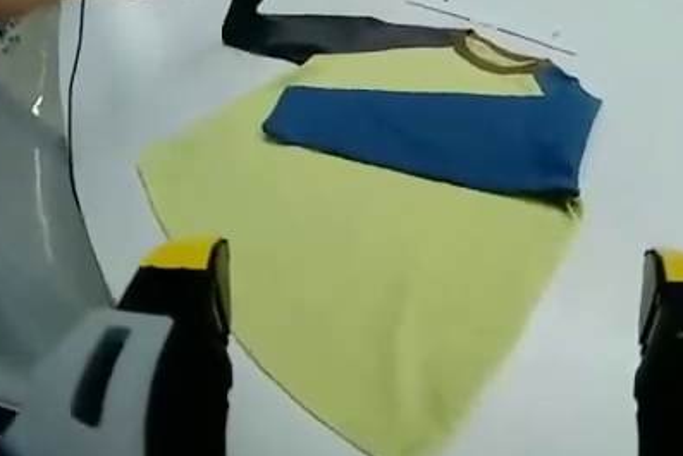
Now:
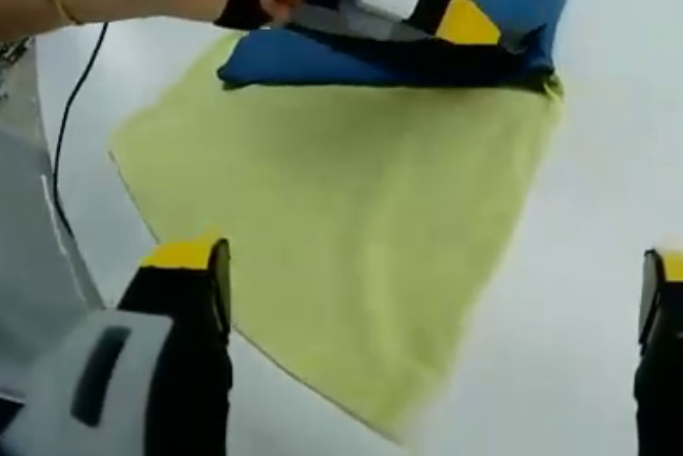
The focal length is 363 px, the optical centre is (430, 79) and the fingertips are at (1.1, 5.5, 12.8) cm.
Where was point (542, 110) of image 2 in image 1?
[563, 228]
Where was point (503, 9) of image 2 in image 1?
[540, 117]
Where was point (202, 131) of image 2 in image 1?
[236, 173]
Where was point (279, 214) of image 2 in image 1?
[312, 276]
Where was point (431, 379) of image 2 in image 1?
[444, 439]
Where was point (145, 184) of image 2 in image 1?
[175, 214]
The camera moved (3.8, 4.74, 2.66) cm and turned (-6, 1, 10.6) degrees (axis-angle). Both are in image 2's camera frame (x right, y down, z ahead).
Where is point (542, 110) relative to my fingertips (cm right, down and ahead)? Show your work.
In image 1: (563, 228)
Lens distortion: too large to triangulate
Depth ≈ 24.3 cm
Right of the camera ≈ 7.8 cm
Down from the camera ≈ 2.2 cm
From the fingertips = (right, down, depth) − fingertips = (7.8, 2.2, 24.3) − (1.1, 5.5, 12.8) = (6.7, -3.3, 11.5) cm
If I closed now, would that point be between the fingertips? no
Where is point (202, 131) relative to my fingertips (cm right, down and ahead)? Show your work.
In image 1: (236, 173)
Lens distortion: too large to triangulate
Depth ≈ 26.4 cm
Right of the camera ≈ -19.6 cm
Down from the camera ≈ 4.4 cm
From the fingertips = (right, down, depth) − fingertips = (-19.6, 4.4, 26.4) − (1.1, 5.5, 12.8) = (-20.7, -1.1, 13.6) cm
If I closed now, would that point be between the fingertips? no
